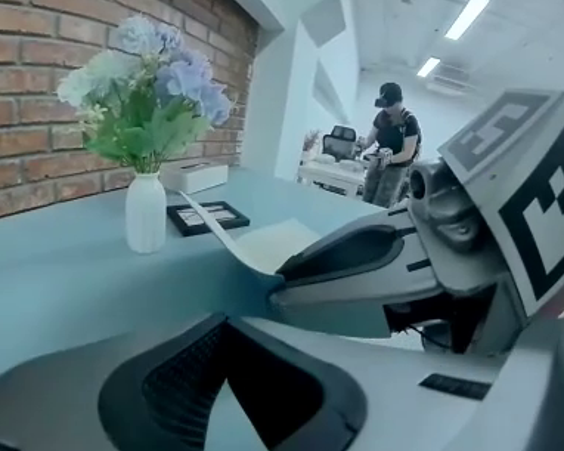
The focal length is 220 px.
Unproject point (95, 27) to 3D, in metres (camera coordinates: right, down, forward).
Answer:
(-0.370, -0.420, 0.255)

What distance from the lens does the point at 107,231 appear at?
31.7cm

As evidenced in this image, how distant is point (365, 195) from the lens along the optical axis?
6.615 feet

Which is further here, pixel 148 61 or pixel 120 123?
pixel 120 123

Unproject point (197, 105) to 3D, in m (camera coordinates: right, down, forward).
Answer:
(-0.090, -0.133, 0.214)

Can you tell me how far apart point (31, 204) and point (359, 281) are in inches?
22.29

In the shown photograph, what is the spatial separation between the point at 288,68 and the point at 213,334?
1056mm

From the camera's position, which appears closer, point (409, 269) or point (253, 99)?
point (409, 269)

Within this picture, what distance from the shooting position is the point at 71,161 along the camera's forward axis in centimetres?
33.7

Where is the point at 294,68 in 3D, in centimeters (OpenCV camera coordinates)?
(8.5, -69.4, 87.9)

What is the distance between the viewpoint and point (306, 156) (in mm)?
1565

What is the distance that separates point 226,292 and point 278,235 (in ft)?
0.64

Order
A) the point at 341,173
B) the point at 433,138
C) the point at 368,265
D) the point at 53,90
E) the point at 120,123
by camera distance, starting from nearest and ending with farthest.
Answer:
1. the point at 368,265
2. the point at 120,123
3. the point at 53,90
4. the point at 341,173
5. the point at 433,138

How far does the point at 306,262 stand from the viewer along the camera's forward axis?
169 millimetres

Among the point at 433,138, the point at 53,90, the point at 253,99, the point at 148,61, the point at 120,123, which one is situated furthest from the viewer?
the point at 433,138

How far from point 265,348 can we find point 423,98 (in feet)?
19.56

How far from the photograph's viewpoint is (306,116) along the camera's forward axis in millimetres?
1197

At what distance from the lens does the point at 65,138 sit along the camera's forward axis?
304mm

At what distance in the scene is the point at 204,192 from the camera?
60.0 cm

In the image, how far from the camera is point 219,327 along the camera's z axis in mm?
97

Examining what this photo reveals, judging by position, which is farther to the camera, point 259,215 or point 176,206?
point 259,215

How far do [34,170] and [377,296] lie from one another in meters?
0.56

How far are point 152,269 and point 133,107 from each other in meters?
0.22
